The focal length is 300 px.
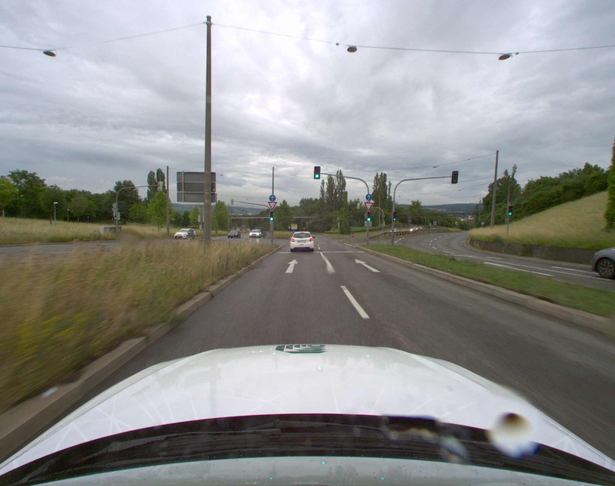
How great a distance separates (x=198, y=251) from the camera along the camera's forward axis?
10354 millimetres

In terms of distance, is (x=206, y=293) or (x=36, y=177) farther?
(x=36, y=177)

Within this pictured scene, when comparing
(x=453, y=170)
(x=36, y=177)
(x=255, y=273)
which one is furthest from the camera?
(x=36, y=177)

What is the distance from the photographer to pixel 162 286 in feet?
20.1

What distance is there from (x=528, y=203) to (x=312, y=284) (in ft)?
199

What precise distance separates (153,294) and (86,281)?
1.25 metres

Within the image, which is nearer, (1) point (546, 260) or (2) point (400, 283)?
(2) point (400, 283)

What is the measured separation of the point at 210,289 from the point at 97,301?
2.97 m

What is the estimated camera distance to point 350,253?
64.1 feet

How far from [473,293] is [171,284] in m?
6.79

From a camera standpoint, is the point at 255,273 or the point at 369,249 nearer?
the point at 255,273

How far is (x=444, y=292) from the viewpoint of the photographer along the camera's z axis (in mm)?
7404

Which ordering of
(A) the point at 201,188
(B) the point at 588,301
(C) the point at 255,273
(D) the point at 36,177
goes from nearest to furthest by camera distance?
(B) the point at 588,301
(C) the point at 255,273
(A) the point at 201,188
(D) the point at 36,177

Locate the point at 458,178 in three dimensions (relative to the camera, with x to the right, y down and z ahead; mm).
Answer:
(12396, -5251, 25358)

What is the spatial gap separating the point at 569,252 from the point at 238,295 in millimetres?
19188

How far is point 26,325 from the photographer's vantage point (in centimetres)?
284

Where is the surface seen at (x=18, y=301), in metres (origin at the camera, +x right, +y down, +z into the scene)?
(-3.43, 0.68, 3.49)

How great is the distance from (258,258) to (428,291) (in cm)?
896

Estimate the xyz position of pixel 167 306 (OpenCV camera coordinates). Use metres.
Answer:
(-2.45, 1.08, 5.24)

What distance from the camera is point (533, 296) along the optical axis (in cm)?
624

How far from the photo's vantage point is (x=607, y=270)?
11.4m

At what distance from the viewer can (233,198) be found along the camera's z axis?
157ft

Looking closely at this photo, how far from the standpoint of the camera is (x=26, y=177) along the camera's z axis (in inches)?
2614
